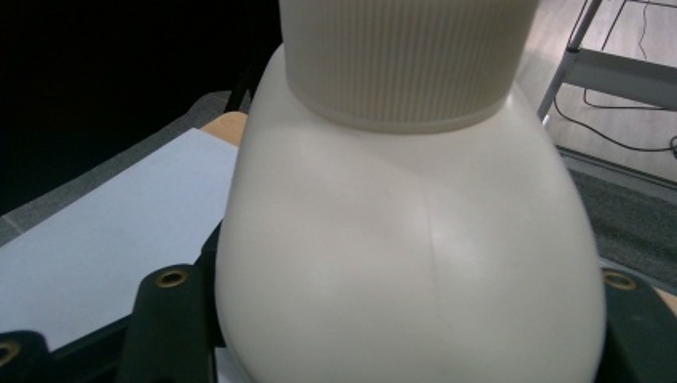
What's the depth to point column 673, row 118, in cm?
161.0 cm
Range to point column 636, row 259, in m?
1.103 m
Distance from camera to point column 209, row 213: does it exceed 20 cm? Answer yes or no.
yes
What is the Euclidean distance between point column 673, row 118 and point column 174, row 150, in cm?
213.3 cm
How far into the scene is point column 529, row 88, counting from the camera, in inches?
71.0 in
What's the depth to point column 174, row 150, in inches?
19.0 in
